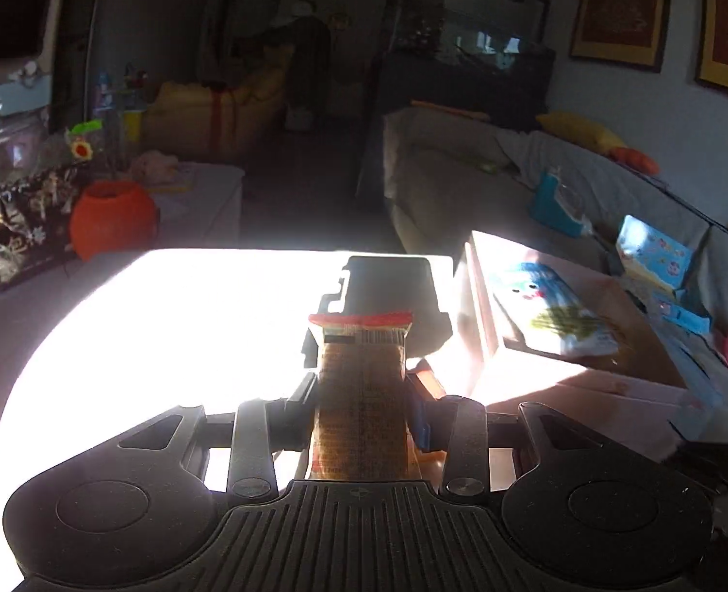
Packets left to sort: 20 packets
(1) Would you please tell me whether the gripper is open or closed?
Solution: Closed around a packet
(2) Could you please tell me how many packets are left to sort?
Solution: There are 20 packets left to sort.
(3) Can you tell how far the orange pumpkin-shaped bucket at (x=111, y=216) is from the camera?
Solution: 41.2 cm
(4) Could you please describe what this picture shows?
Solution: A black gripper holds a packet over a brightly sunlit white table, with an open box on the right and a dim living room with a sofa behind.
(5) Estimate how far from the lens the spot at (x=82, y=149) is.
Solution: 41.5 cm
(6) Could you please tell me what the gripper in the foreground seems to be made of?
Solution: Black plastic, it seems
